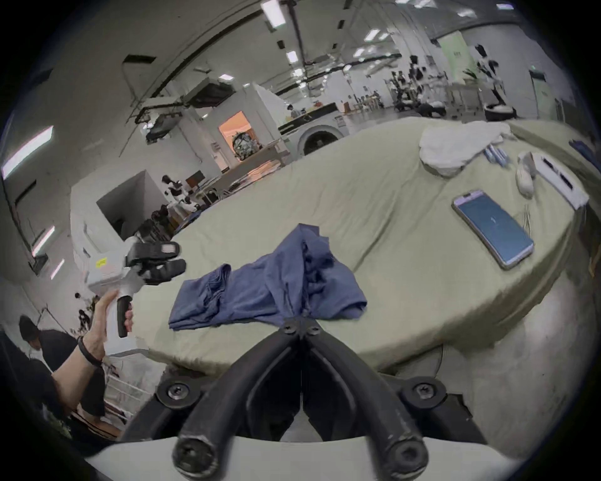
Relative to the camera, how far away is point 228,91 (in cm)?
433.0

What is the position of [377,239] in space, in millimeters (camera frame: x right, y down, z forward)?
(122, -2, 263)

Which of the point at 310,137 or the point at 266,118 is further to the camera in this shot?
the point at 266,118

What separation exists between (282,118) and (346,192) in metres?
7.489

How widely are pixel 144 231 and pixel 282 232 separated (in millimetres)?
5069

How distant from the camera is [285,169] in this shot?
0.971m

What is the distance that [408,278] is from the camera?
19.1cm

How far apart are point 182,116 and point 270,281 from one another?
7349mm

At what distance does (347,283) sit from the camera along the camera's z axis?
0.210 m

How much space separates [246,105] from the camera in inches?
194.46

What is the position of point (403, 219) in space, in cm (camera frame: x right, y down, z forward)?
(17.1, -3.5, 26.2)

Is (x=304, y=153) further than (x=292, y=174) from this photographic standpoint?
Yes

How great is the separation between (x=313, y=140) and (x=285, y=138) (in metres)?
0.268

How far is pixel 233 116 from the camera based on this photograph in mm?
5186

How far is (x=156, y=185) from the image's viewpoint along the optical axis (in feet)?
12.868

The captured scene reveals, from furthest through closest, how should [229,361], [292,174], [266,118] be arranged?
[266,118], [292,174], [229,361]

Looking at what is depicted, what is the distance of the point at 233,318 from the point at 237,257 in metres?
0.200

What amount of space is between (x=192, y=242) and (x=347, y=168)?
30.22 inches

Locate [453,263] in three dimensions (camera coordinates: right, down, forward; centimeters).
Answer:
(18.9, 2.8, 16.6)

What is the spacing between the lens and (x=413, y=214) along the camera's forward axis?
0.257 metres

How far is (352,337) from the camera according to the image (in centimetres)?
17.5

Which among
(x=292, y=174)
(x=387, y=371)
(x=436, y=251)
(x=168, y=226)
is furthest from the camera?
(x=168, y=226)

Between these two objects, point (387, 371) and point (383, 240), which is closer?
point (387, 371)
